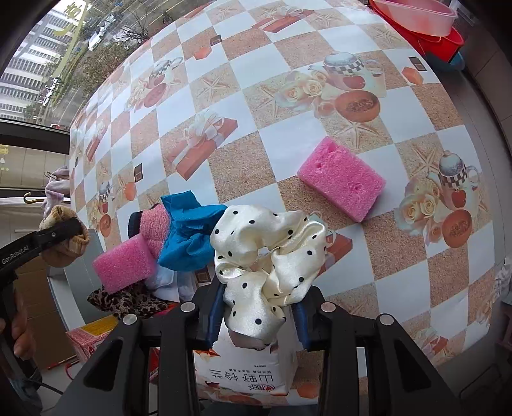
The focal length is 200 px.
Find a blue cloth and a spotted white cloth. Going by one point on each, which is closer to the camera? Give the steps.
Blue cloth: at (187, 250), depth ≈ 16.6 cm
Spotted white cloth: at (255, 293), depth ≈ 7.6 cm
Comparison: 7.6 < 16.6
Closer: spotted white cloth
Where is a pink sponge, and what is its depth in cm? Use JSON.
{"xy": [331, 169], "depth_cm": 15.6}
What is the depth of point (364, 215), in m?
0.150
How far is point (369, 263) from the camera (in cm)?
16.9
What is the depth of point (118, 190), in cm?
27.0
